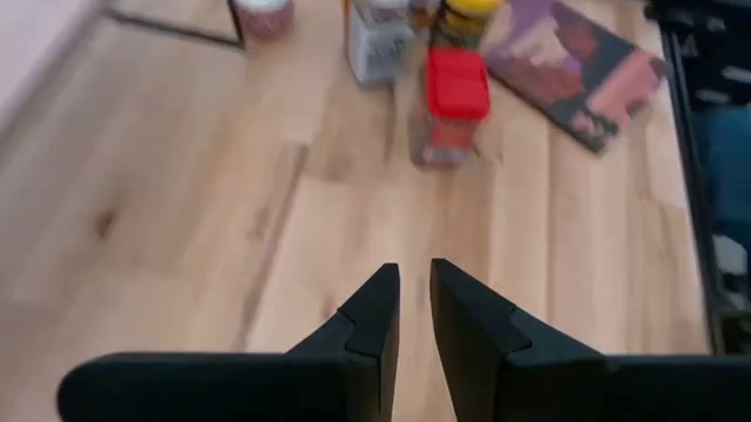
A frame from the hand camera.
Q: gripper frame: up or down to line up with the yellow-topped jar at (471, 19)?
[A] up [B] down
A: [A]
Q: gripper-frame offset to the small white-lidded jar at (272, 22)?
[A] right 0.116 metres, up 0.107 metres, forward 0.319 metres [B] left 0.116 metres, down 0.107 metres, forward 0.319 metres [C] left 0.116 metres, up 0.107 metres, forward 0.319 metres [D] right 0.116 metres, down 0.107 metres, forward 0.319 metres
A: [C]
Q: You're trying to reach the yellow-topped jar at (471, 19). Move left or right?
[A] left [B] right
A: [B]
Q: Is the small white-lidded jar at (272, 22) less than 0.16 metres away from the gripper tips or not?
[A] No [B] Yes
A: [A]
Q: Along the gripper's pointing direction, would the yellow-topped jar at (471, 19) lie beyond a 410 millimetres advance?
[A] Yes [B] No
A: [B]
